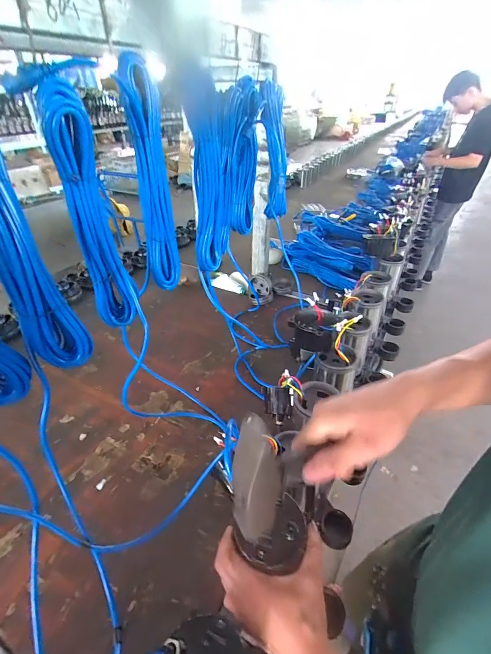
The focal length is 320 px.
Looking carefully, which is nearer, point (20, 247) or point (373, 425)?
point (373, 425)

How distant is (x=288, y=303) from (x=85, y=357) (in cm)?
91.0

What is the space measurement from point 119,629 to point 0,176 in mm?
635

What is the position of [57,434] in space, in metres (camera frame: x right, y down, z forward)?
(-0.455, 0.260, 0.772)

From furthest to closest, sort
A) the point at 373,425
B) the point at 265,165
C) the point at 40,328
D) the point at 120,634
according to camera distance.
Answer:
the point at 265,165 > the point at 120,634 > the point at 40,328 > the point at 373,425

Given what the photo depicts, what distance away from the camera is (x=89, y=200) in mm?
437

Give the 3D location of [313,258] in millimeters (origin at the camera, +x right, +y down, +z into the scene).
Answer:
(306, -308, 1436)

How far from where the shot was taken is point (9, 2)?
1.150 ft

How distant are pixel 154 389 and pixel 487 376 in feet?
2.605

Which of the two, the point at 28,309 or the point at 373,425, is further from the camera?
the point at 28,309

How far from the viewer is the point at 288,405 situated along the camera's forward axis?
2.316 feet

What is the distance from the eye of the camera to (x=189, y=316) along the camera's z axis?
1.248 m

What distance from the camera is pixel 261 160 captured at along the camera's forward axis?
3.336 feet

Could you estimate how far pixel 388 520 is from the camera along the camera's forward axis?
135.3cm

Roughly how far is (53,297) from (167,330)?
2.630ft

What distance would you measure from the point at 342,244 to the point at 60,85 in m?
1.432

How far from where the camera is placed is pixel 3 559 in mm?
563

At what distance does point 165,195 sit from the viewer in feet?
1.776

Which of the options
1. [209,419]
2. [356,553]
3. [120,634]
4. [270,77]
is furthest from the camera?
[356,553]

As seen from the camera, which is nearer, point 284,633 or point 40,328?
point 284,633

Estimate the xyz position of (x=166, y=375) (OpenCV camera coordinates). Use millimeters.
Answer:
(-243, 149, 985)

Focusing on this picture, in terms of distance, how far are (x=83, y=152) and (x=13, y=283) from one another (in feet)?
0.604

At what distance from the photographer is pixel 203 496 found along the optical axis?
658 mm
